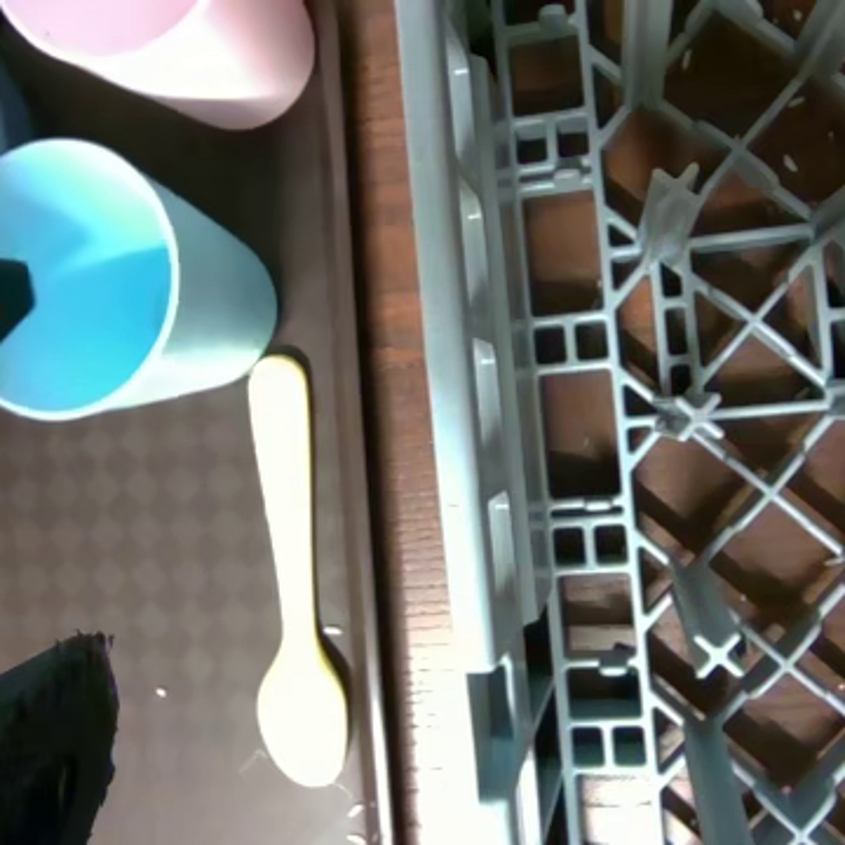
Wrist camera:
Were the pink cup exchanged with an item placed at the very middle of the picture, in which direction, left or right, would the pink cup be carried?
right

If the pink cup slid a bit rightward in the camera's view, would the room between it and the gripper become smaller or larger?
smaller

